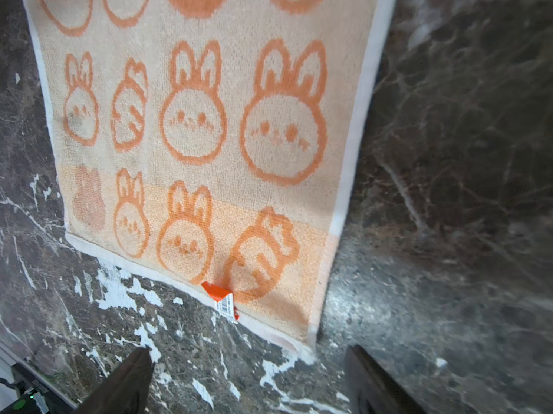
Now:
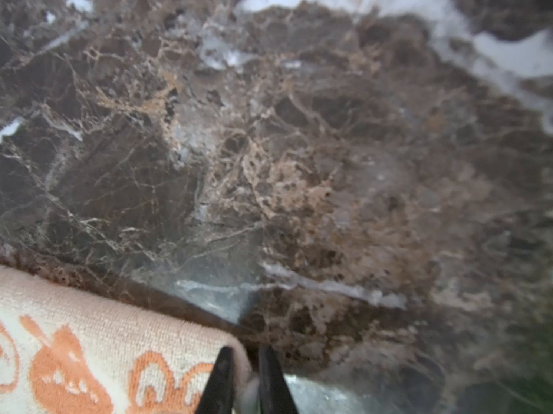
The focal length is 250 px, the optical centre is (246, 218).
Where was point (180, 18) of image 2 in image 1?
out of view
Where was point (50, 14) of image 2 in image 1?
out of view
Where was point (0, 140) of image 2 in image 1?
out of view
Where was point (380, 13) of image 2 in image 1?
out of view
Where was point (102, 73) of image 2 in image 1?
out of view
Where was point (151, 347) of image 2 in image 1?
out of view
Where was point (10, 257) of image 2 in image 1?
out of view
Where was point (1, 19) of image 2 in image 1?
out of view
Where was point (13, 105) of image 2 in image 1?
out of view
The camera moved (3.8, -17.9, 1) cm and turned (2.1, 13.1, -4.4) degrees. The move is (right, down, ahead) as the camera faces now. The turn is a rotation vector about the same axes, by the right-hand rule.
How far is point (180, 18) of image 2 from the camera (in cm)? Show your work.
In image 1: out of view, so can't triangulate
Estimated depth ≈ 8.6 cm
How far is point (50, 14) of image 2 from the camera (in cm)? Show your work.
In image 1: out of view, so can't triangulate
Estimated depth ≈ 10.0 cm
